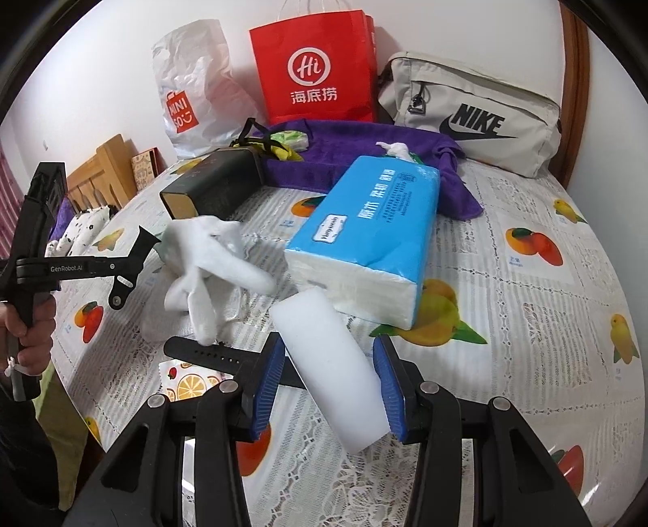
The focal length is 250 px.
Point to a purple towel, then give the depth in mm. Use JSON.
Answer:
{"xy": [364, 137], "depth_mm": 411}

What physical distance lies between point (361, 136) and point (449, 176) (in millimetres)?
239

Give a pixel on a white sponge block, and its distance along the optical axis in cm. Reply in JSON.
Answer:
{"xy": [335, 372], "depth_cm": 10.2}

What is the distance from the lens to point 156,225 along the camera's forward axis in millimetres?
316

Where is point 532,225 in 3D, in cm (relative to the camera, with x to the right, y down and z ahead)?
(26.0, -6.4, 23.6)

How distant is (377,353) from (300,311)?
0.042 m

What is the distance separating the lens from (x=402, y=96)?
1.190ft

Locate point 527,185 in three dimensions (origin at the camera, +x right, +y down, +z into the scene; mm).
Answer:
(337, -153, 305)

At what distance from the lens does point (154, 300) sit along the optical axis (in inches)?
8.34

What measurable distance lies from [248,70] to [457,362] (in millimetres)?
723

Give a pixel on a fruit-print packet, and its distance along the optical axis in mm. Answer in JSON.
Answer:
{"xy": [190, 383], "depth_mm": 152}

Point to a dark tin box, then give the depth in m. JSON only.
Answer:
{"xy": [214, 187], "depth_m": 0.254}

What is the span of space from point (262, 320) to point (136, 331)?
14.1 centimetres

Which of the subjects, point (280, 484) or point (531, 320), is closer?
point (280, 484)

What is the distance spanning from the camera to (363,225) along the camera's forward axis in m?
0.161

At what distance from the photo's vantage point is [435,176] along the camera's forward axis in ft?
0.673

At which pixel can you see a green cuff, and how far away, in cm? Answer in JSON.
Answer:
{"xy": [162, 251], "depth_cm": 22.1}

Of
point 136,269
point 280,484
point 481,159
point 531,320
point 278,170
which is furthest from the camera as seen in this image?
point 481,159

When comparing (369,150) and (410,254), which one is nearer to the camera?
(410,254)

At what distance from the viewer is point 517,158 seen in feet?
1.024

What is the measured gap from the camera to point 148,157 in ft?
2.202

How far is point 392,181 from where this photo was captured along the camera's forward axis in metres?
0.195

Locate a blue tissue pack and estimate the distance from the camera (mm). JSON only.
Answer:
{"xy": [373, 239], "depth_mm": 152}
